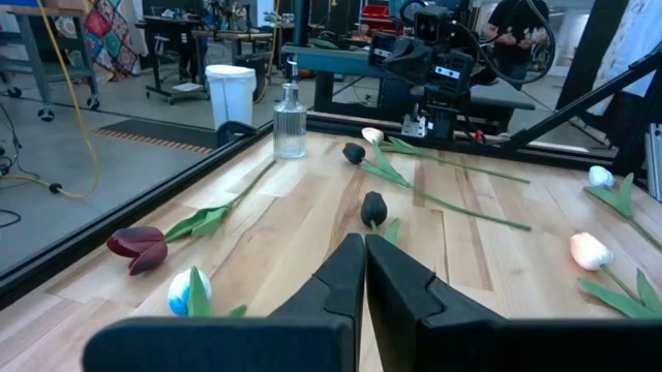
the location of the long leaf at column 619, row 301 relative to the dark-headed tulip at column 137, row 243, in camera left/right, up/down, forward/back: 18.3 inches right, 2.3 inches down and 0.3 inches forward
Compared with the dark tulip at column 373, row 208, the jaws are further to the left in the image.
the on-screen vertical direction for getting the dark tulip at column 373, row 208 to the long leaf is down
